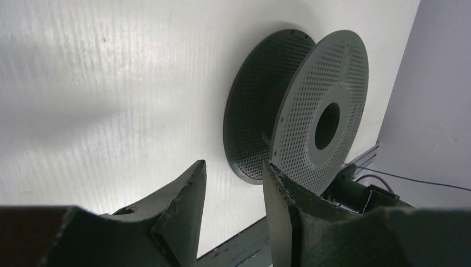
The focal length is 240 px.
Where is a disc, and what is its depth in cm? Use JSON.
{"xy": [269, 68], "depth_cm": 26.1}
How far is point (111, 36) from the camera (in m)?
0.15
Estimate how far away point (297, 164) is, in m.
0.25
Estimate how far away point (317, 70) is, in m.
0.22
